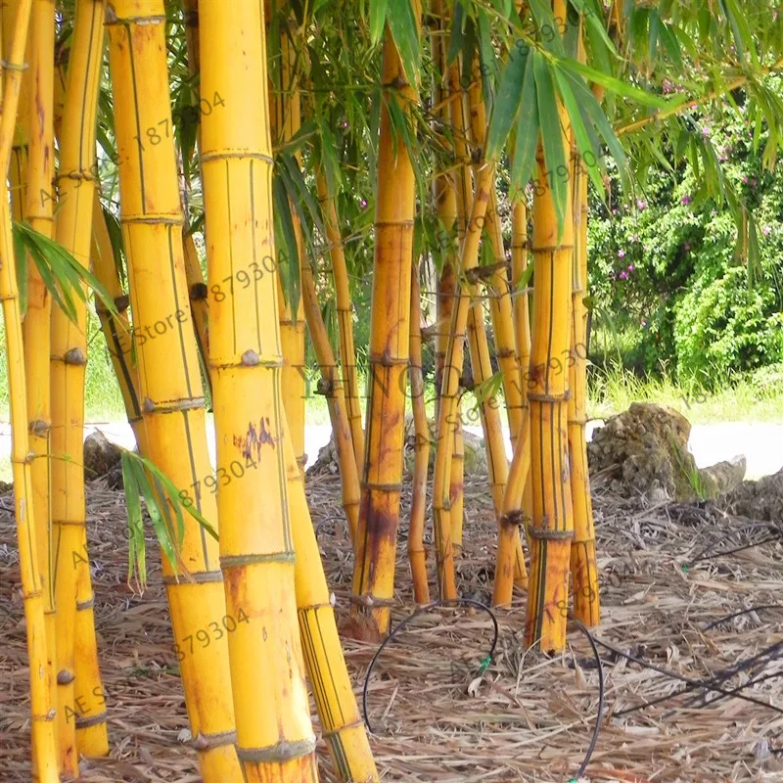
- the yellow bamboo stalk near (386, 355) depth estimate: 276.3 centimeters
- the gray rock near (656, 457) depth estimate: 437.0 centimeters
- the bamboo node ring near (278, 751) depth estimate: 191.9 centimeters
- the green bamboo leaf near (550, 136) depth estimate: 210.4 centimeters
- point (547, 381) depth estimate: 275.5 centimeters
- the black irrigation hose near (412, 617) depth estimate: 278.3 centimeters
